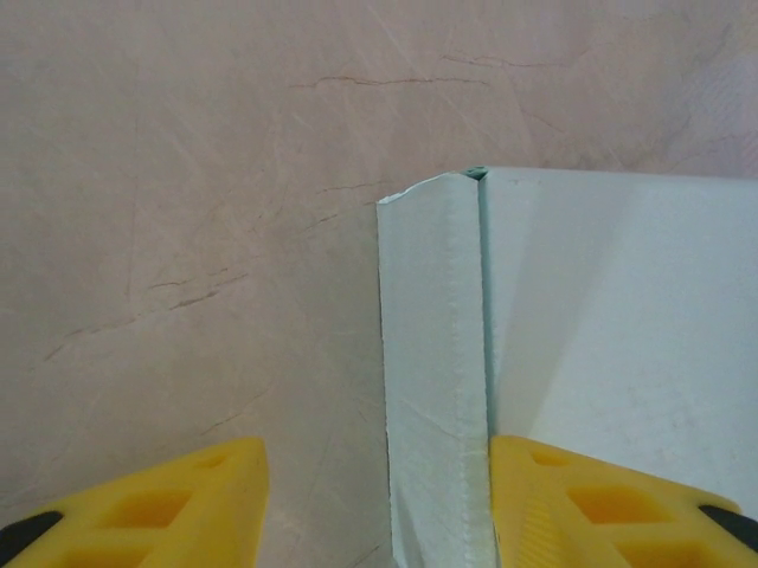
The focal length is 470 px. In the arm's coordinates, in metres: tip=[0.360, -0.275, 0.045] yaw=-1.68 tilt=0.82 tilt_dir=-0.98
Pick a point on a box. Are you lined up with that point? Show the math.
Box: pixel (432, 379)
Where the gripper would land if lowered vertically: (309, 433)
Gap right in the picture ≈ 0.012 m
Gap up in the picture ≈ 0.015 m
Picture right, in the arm's axes = (cos(yaw), sin(yaw)) = (cos(-1.68), sin(-1.68)) = (-0.109, -0.994)
Picture up, in the arm's axes = (-sin(yaw), cos(yaw)) = (0.994, -0.109)
Move = gap right × picture right + gap up × picture up = 0.012 × (-0.109, -0.994) + 0.015 × (0.994, -0.109) = (0.014, -0.014) m
New position = tip + move = (0.360, -0.275) + (0.014, -0.014) = (0.374, -0.289) m
Length of the move = √(0.014² + (-0.014)²) = 0.01980 m
Lined up (within 0.02 m)? 0.01980 < 0.02, so yes
